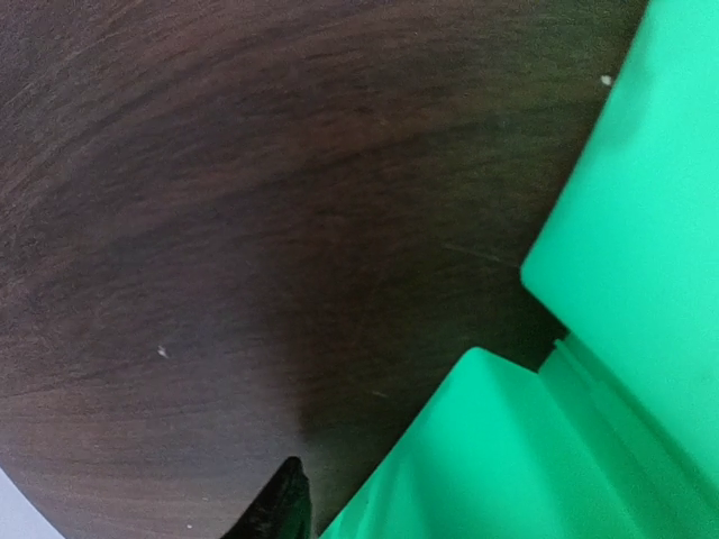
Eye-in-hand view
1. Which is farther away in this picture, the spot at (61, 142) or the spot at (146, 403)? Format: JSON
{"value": "spot at (146, 403)"}
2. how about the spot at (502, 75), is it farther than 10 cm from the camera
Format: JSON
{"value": false}
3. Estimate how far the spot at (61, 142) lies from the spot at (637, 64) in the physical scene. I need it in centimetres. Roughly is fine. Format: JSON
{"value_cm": 14}
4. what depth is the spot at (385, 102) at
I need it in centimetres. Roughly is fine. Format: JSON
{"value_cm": 7}
